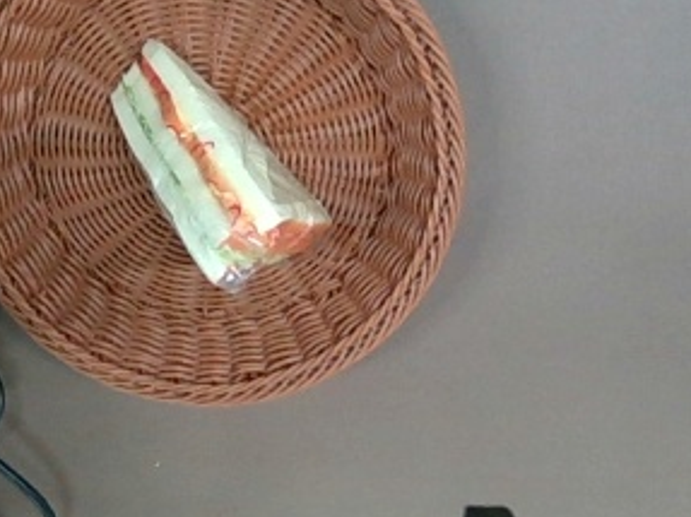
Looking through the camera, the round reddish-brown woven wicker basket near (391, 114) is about 21.6 in away.
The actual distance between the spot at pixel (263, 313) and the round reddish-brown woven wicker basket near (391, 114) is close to 5.8 in.
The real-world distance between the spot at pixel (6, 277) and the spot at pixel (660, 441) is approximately 17.0 in.
